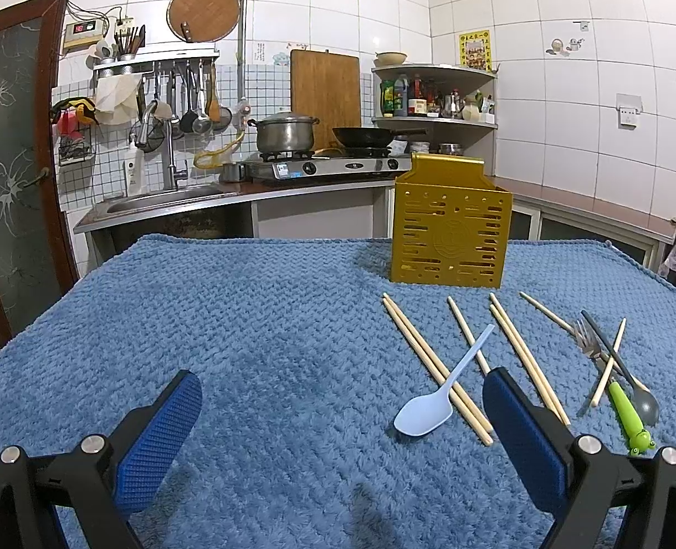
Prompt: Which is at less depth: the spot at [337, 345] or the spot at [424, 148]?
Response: That would be the spot at [337, 345].

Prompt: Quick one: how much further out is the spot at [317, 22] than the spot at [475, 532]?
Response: Roughly 1.399 m farther from the camera.

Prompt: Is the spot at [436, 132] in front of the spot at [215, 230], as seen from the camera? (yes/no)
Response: no

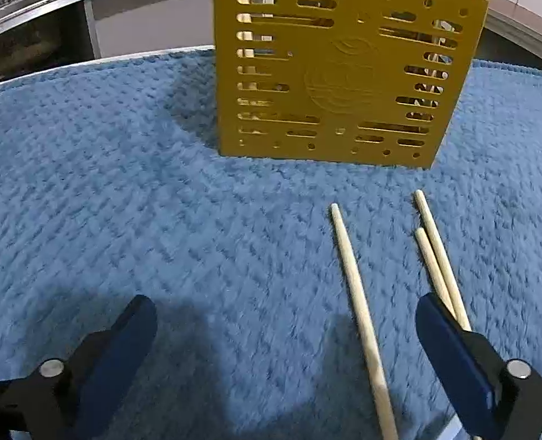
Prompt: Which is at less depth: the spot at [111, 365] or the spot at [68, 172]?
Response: That would be the spot at [111, 365].

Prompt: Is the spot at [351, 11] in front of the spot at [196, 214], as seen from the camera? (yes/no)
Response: yes

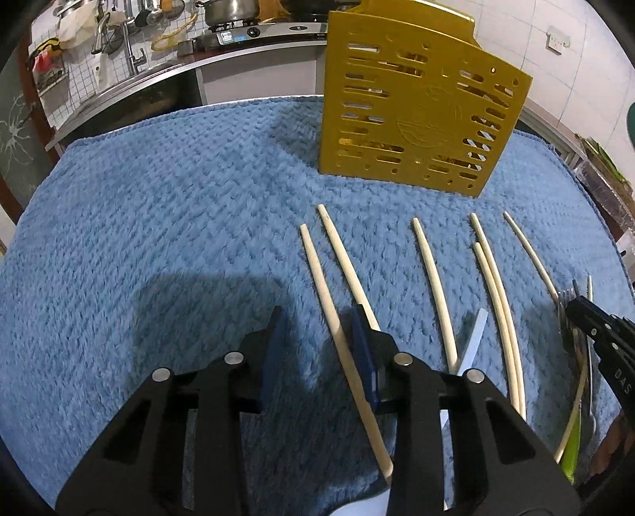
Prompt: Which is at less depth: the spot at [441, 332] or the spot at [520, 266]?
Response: That would be the spot at [441, 332].

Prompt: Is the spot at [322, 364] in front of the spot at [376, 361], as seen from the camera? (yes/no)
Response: no

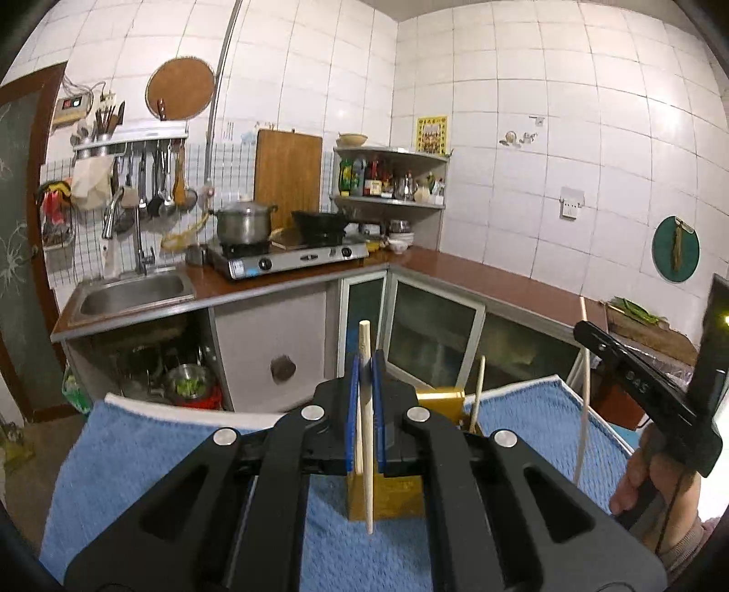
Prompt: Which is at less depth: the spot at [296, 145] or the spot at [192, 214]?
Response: That would be the spot at [192, 214].

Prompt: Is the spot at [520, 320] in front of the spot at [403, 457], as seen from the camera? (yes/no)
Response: no

